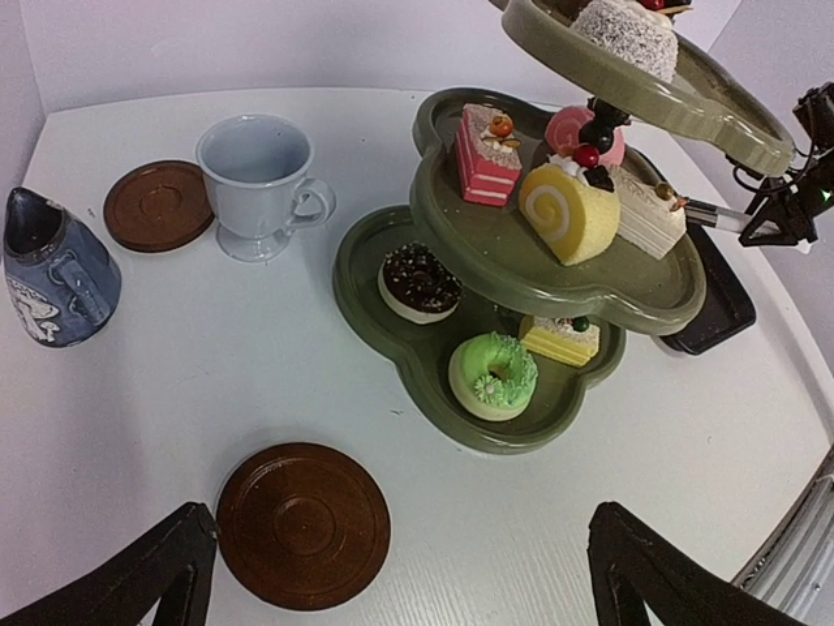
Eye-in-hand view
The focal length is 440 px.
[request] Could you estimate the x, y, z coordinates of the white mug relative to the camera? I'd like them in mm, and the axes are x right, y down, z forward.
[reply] [-120, -119, 327]
